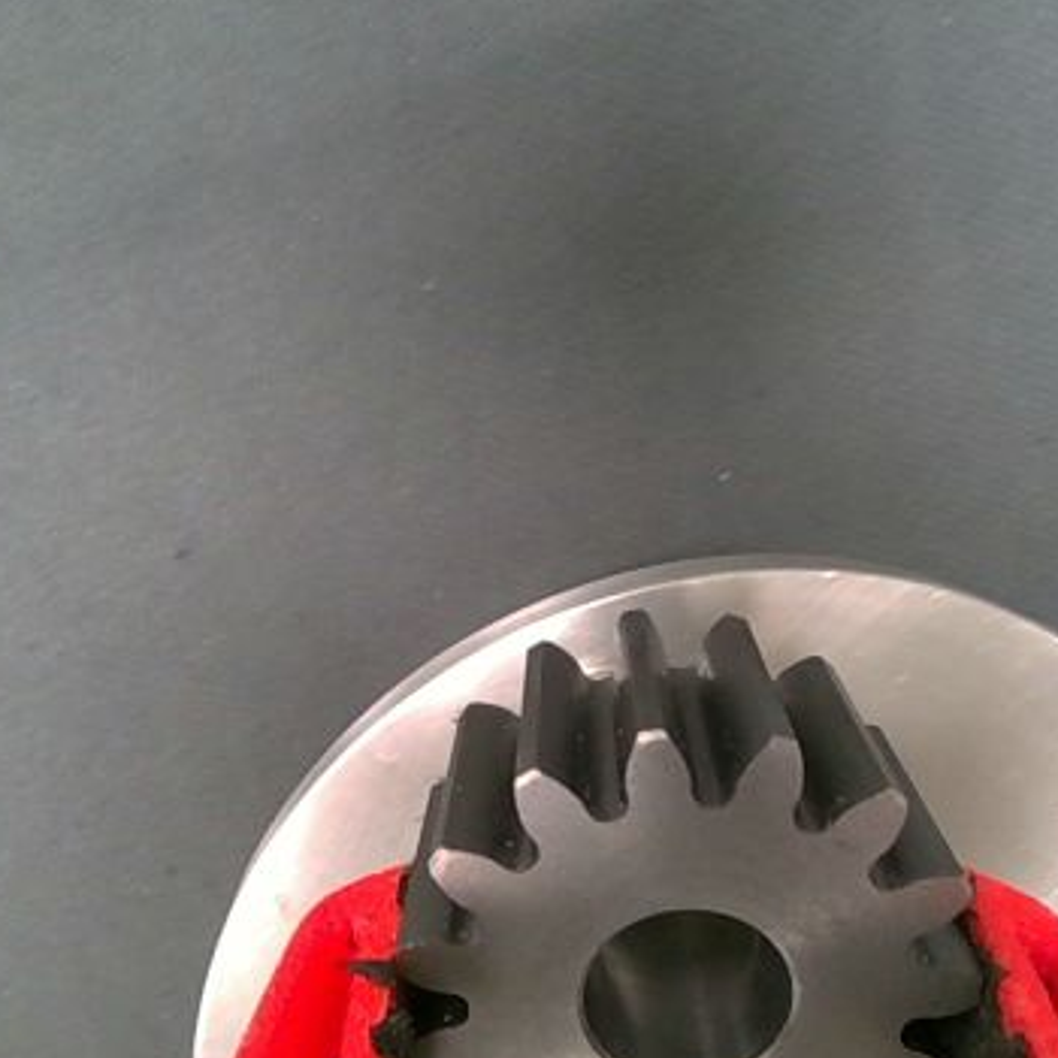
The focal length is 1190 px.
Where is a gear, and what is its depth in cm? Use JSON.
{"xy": [684, 893], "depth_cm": 8.2}
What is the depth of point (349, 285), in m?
0.13
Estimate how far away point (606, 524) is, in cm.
13.7
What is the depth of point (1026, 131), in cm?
12.9
